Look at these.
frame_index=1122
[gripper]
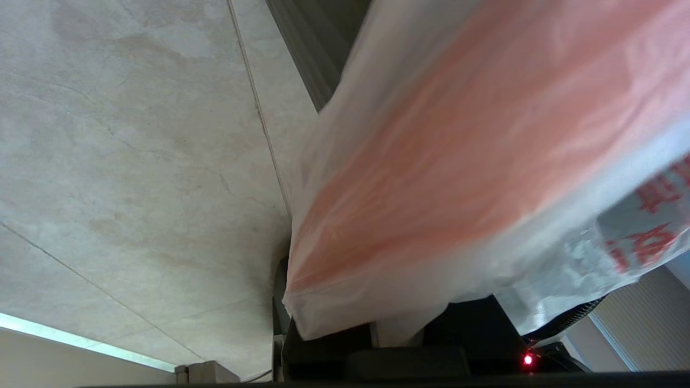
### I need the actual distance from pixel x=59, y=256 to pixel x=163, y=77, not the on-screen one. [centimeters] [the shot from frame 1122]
30.8 cm

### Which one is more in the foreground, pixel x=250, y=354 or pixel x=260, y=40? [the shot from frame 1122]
pixel x=260, y=40

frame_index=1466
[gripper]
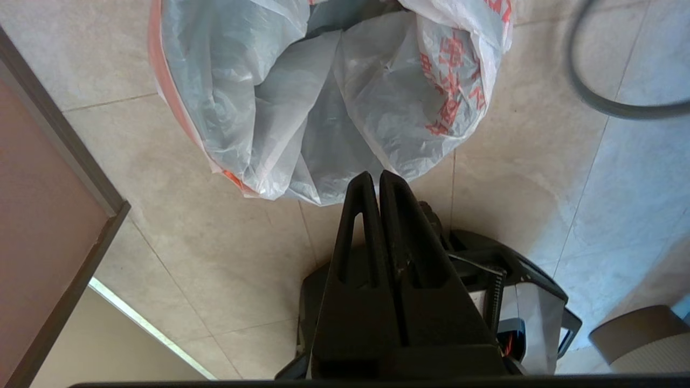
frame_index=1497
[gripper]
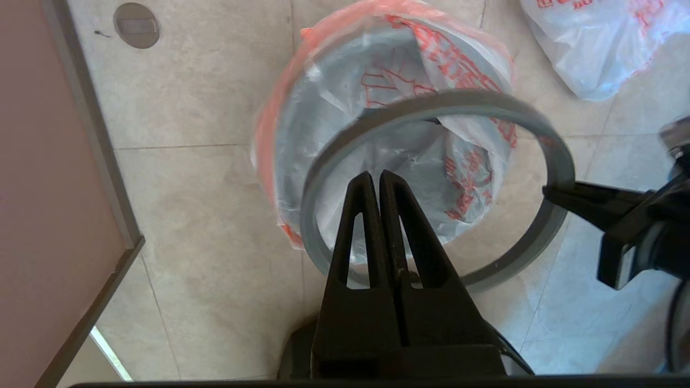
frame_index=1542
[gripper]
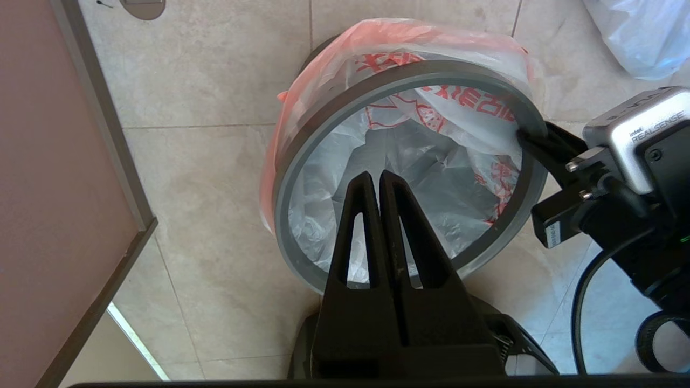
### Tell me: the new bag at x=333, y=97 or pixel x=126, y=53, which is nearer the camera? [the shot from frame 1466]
the new bag at x=333, y=97

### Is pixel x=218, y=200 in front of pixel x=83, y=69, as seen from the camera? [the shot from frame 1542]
nope

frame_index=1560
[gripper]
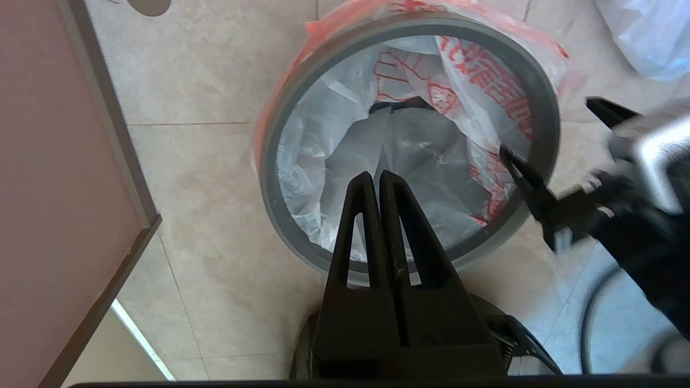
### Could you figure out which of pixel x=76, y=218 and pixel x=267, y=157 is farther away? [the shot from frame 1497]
pixel x=76, y=218

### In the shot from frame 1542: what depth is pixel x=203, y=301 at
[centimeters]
76.4 cm

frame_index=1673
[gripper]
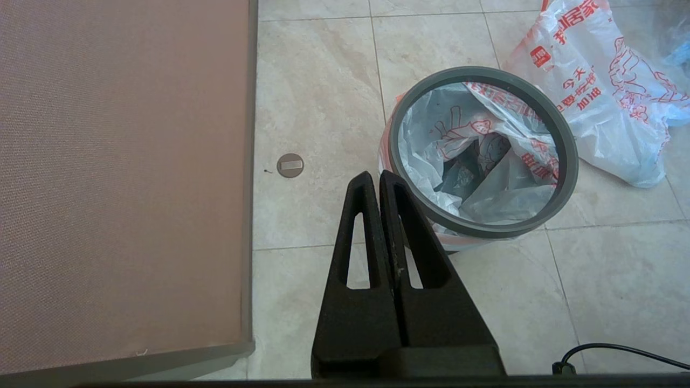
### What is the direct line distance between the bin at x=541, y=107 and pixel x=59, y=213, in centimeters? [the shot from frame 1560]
52.5 cm

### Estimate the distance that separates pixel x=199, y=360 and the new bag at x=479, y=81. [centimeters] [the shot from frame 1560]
90.3 cm

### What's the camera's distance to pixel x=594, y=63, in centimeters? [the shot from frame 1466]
60.9 cm

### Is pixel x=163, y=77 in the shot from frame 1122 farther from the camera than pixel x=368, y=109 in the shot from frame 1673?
nope

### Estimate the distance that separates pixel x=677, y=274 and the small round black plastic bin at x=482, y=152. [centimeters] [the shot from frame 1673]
50.9 cm

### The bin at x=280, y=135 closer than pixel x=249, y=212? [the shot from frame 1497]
yep

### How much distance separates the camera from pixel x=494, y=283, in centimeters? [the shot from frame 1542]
81.5 cm

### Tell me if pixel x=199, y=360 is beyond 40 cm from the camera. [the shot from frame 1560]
yep

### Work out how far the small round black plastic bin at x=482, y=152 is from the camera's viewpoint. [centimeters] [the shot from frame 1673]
56.9 cm

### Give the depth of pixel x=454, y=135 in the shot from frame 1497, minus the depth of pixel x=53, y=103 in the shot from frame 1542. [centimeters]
-5.6 cm

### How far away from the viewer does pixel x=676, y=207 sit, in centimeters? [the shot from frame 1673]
73.8 cm

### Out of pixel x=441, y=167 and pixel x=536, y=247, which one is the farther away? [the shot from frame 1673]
pixel x=536, y=247

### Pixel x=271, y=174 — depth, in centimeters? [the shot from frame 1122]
47.0 cm

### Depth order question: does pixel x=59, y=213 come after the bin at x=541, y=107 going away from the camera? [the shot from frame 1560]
yep

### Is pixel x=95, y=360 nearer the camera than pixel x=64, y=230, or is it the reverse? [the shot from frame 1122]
pixel x=64, y=230

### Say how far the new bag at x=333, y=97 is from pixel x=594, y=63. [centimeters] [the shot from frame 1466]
51.7 cm

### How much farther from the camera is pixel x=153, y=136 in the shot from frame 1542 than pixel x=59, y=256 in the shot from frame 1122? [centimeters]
10.7 cm

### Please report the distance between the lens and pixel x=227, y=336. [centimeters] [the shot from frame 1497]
80.2 cm

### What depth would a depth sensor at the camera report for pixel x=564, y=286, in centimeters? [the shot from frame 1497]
88.5 cm

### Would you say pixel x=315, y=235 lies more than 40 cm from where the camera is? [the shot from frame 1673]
yep

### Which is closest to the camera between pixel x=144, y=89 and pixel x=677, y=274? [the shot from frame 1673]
pixel x=144, y=89

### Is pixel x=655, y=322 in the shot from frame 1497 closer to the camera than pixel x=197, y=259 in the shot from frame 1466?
nope

